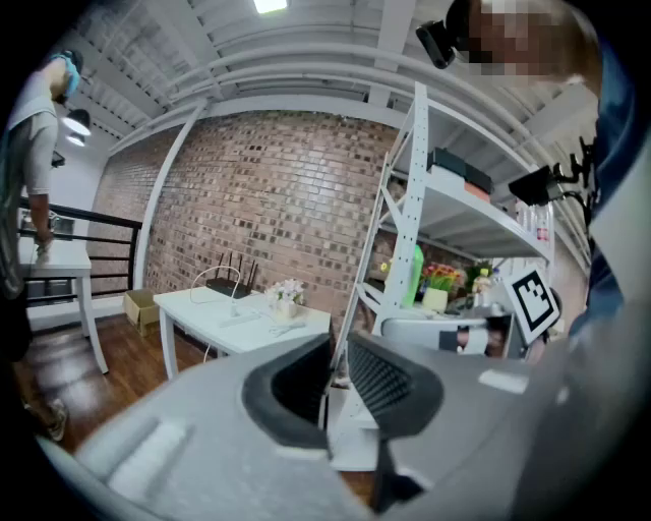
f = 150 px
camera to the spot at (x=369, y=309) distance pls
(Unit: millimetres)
994
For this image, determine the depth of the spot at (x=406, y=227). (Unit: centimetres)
38.8
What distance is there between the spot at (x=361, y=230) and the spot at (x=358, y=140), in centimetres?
73.3
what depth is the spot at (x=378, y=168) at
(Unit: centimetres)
100.9
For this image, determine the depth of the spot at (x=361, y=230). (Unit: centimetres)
100.8
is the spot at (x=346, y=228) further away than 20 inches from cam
yes
